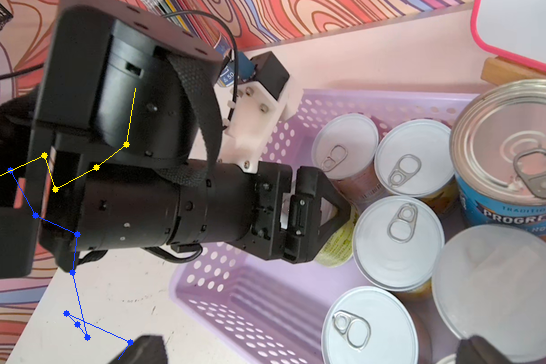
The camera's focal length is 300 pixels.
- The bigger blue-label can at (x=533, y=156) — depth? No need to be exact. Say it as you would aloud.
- one hundred eighty-eight millimetres
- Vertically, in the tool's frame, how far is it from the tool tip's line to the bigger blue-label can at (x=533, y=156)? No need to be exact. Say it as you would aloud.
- up: seventeen millimetres
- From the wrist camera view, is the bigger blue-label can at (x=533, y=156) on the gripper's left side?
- no
